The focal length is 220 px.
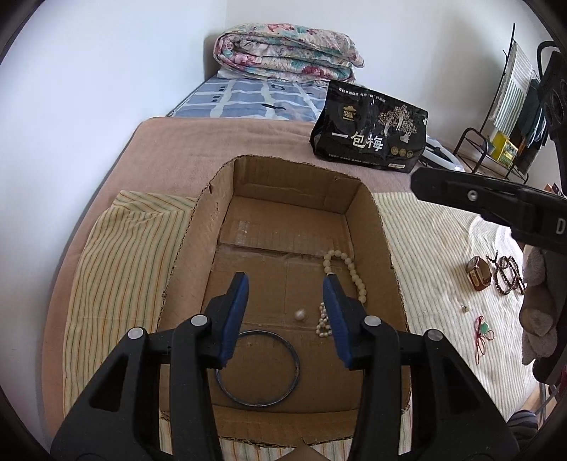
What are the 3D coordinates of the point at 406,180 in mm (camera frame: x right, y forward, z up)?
(260, 405, 92)

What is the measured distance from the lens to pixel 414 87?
1.315 meters

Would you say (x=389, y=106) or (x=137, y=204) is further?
(x=389, y=106)

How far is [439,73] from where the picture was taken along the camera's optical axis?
3.852 feet

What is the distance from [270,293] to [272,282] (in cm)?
1.3

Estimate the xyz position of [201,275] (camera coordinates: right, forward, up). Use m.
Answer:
(-0.075, 0.185, -0.047)

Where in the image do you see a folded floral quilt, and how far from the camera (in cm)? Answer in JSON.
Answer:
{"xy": [287, 53], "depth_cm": 80.9}

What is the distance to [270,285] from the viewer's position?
0.677ft

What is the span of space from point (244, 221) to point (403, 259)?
0.690 feet

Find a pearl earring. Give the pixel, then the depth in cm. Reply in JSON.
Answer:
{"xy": [300, 314], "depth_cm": 19.0}

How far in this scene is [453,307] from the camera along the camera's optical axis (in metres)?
0.212

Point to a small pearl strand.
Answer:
(322, 321)

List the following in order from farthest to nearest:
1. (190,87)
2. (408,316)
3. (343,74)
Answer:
(343,74), (190,87), (408,316)

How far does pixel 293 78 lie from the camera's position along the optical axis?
0.907 meters

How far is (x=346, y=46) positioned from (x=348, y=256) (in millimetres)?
1044

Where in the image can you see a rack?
[485,143]

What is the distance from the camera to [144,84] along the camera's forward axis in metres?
0.354

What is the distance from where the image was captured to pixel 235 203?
0.267 m

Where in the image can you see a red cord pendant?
(483, 335)

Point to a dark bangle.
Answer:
(257, 368)

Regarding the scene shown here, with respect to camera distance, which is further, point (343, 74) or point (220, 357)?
point (343, 74)

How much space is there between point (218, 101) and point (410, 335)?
75.6 centimetres

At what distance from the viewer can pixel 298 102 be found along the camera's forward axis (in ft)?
2.137
